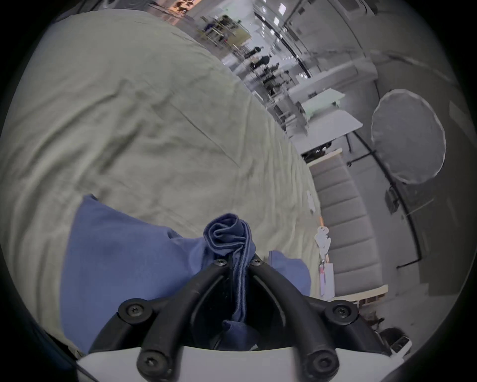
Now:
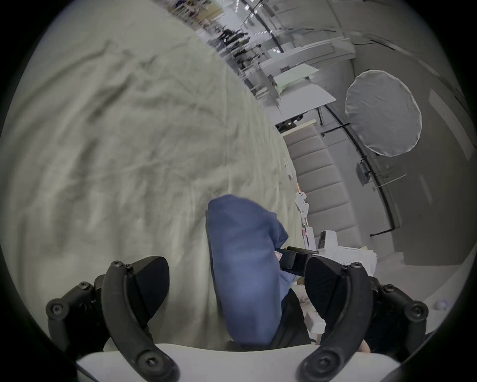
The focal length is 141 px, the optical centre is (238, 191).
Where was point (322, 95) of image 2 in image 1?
[349, 121]
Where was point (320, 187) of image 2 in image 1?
[344, 221]
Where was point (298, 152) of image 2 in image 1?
[325, 183]
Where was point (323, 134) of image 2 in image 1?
[349, 164]
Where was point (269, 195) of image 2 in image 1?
[281, 235]
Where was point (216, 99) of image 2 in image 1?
[232, 136]
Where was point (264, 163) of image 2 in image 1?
[281, 200]
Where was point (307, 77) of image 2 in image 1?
[334, 103]
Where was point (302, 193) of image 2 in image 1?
[325, 228]
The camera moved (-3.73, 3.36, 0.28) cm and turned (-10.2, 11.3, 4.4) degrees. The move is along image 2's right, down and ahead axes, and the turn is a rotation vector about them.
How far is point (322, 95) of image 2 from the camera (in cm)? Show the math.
Same point in image 1: (349, 121)
Lens distortion: too large to triangulate
Estimated depth: about 226.2 cm
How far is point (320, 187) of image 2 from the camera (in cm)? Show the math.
Same point in image 1: (344, 221)
Lens distortion: too large to triangulate
Estimated depth: about 92.5 cm
